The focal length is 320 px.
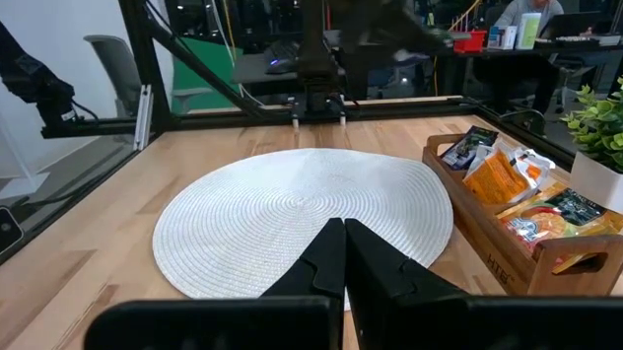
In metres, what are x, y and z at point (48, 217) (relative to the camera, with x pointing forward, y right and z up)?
(0.421, -0.347, -0.056)

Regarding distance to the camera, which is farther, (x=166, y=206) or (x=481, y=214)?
(x=166, y=206)

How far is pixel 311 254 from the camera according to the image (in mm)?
76

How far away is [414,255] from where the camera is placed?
0.327 metres

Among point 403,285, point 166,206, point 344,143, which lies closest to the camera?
point 403,285

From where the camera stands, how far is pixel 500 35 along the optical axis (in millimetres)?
1941

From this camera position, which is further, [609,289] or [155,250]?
[155,250]

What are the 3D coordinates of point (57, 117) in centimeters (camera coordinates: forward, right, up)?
(72.8, -57.8, 13.0)

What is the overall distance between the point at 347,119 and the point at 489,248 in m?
0.483

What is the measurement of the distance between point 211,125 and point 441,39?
0.552 meters

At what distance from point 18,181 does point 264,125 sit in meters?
2.808

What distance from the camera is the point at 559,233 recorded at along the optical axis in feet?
0.868

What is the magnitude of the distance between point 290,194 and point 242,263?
0.144m

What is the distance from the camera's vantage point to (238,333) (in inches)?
1.39

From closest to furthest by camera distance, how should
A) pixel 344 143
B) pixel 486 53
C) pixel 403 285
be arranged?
pixel 403 285, pixel 344 143, pixel 486 53

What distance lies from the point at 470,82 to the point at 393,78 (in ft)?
2.519

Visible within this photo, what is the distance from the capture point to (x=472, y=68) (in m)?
2.686

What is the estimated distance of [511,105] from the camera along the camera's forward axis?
256.1 cm

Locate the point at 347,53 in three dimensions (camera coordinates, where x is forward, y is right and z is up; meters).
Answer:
(0.311, 0.035, 0.118)

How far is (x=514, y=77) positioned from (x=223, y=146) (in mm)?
2628

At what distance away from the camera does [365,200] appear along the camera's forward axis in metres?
0.428

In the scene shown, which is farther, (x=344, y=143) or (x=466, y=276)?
(x=344, y=143)

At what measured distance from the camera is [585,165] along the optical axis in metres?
0.358
